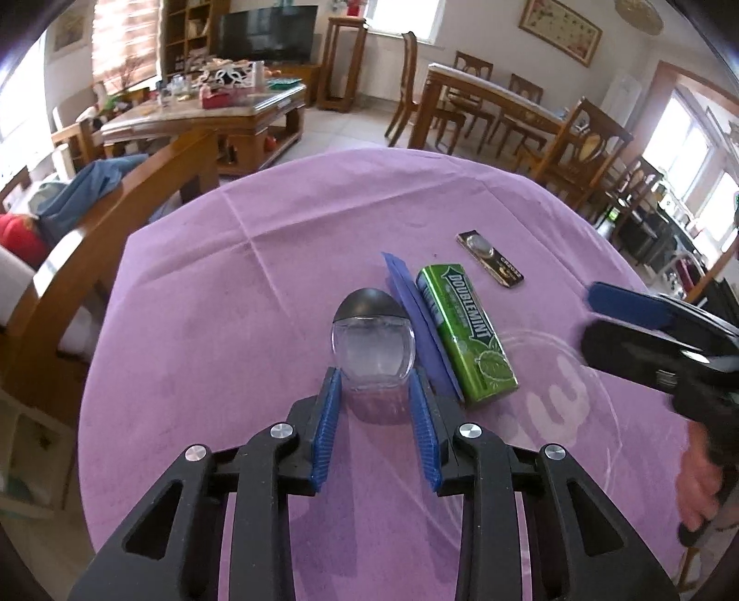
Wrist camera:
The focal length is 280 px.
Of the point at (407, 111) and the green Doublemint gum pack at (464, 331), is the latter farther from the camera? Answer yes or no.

no

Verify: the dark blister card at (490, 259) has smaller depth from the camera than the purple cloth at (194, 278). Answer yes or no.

no

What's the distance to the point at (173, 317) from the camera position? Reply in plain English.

Depth: 13.2 cm.

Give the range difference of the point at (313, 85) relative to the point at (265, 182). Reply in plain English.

The point at (313, 85) sits 193.8 cm further back.

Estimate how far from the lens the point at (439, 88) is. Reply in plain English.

Its depth is about 129.1 cm.

